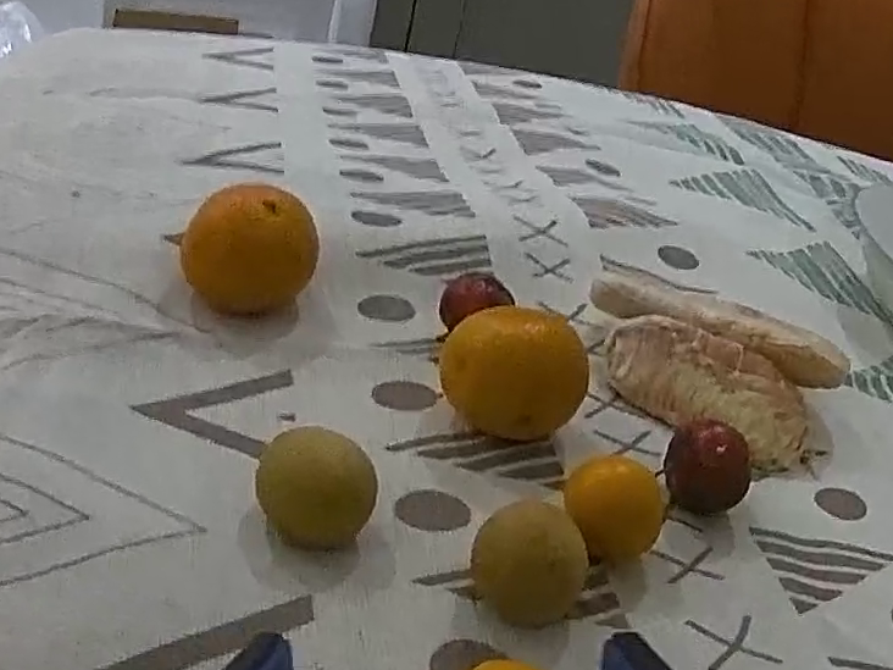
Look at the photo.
Would the dropped fruit at x=314, y=477 go between two walls 5.9 centimetres apart? (Y/N) Y
Let me know the depth of the round brownish-green fruit at x=531, y=560. Use cm. Digits only. 19.8
Can you estimate how wide the round brownish-green fruit at x=531, y=560 actually is, in cm? Digits only. 2.6
How far is the round brownish-green fruit at x=531, y=560 from the dropped fruit at x=314, y=477, in cm? Digits only. 5.3
